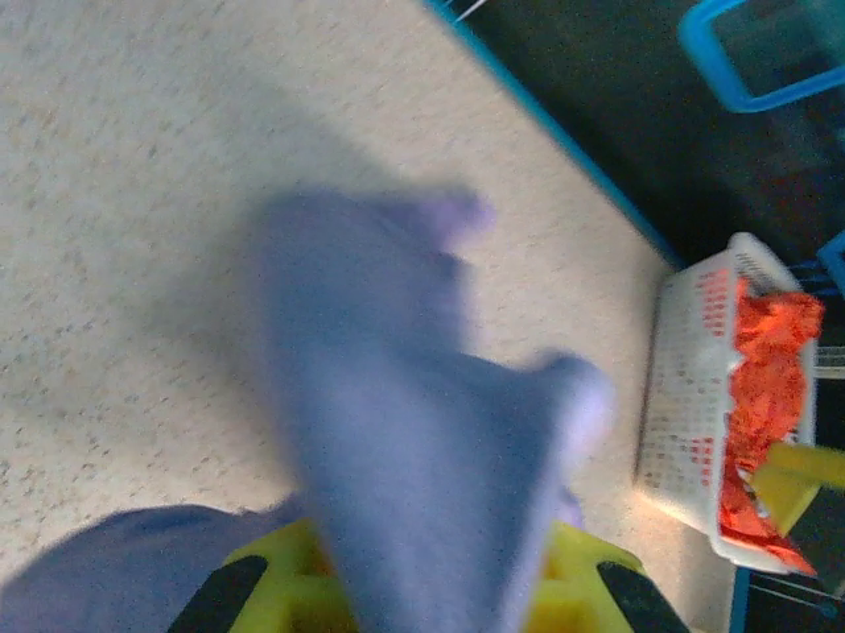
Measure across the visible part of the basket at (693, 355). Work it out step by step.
Actual span ~ 31.2 cm
Opposite edges: (714, 549), (721, 252)
Span in the image = sqrt((721 - 714)**2 + (549 - 252)**2) = 297 px
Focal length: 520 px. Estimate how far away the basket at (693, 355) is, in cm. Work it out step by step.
Depth = focal length * actual span / span in the image = 520 * 31.2 / 297 = 54.6 cm
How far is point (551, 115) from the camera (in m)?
0.556
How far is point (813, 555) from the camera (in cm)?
27.6
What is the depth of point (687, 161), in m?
0.556
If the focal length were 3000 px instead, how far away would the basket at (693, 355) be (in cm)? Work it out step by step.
Depth = focal length * actual span / span in the image = 3000 * 31.2 / 297 = 315.2 cm
